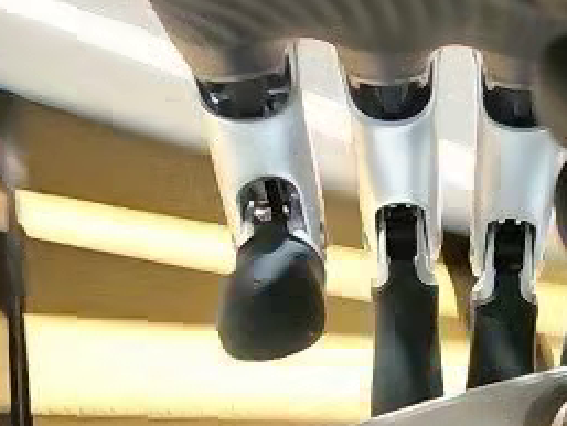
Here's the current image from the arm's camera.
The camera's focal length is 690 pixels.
**What's farther from the viewpoint: the point at <433, 215> or the point at <457, 38>? Reply in plain English.**
The point at <433, 215> lies farther out.

**How far off is the point at <433, 215> from the point at <228, 25> in centimeters? Reply in plain English.**
~7.9 centimetres

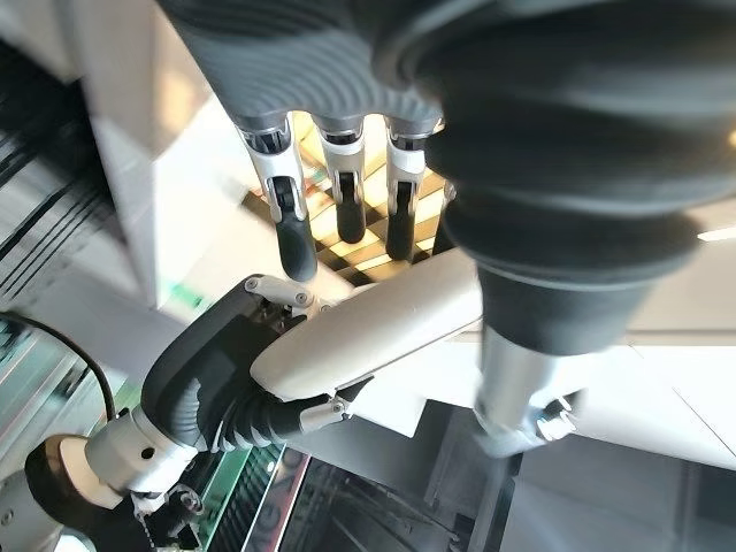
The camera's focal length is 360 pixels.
**What's farther from the viewpoint: the point at <428, 277> or the point at <44, 475>? Reply in plain English.**
The point at <44, 475> lies farther out.

**How far off is the point at <44, 475> from the point at <304, 370> in centimeters? Reply in plain English.**
~17.8 centimetres

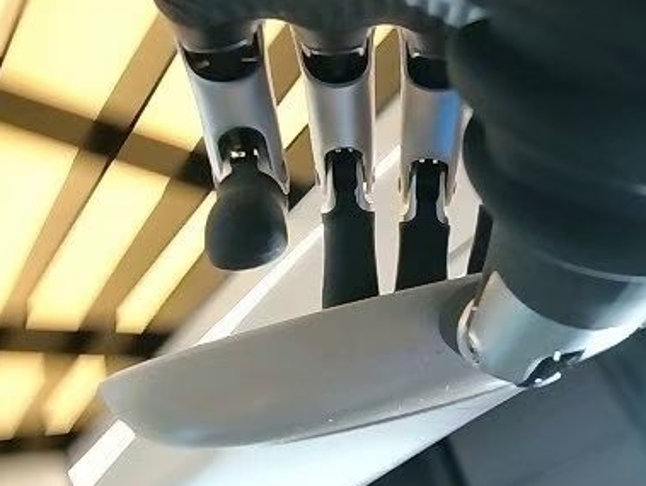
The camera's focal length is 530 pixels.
**What's farther from the viewpoint: the point at <529, 120> or the point at <328, 348>? Reply in plain English.**
The point at <328, 348> lies farther out.

**How far off is the point at <529, 120> from the point at <433, 84> in centimeters? Reply in plain English.**
~8.4 centimetres

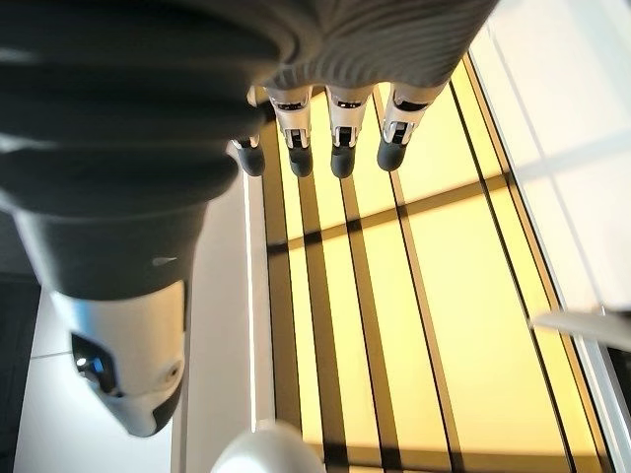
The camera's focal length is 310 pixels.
**What's farther from the viewpoint: the point at <419, 143> or the point at <243, 79>? Reply in plain English.**
The point at <419, 143> lies farther out.

**How far off is the point at <168, 194> from the point at <419, 143> in centimeters? Reply in plain English.**
~80.4 centimetres

